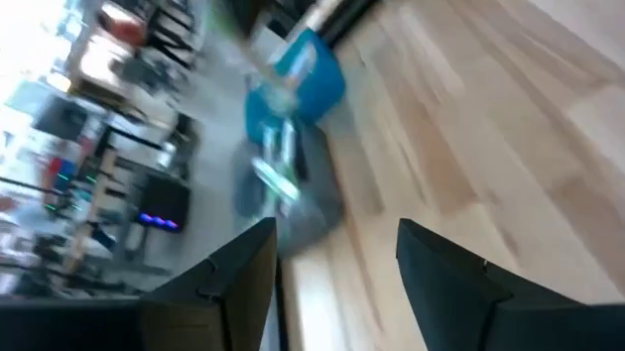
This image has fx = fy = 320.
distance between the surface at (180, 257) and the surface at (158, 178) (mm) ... 842
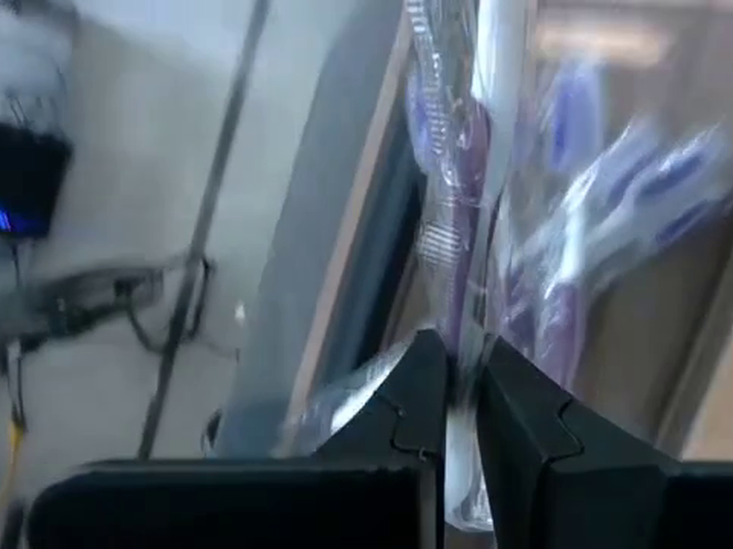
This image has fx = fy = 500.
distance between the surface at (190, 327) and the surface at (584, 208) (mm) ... 1748
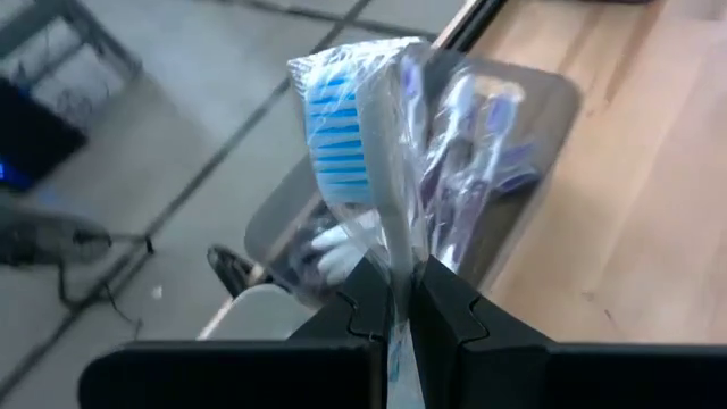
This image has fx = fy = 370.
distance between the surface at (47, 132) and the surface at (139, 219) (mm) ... 917
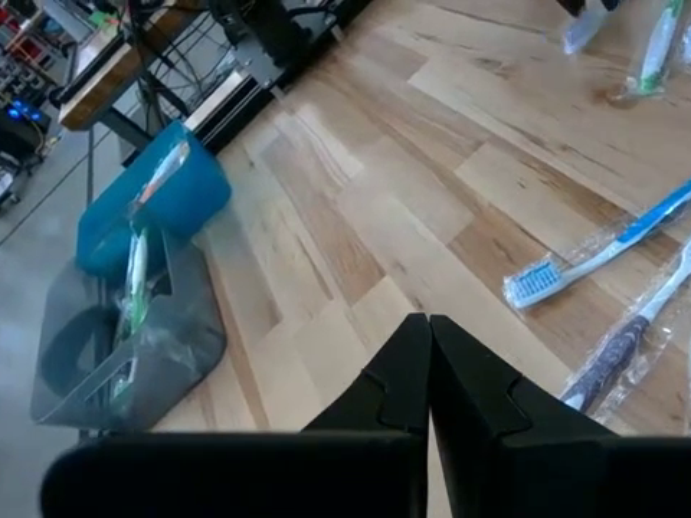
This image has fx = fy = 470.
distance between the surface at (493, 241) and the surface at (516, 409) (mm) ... 258
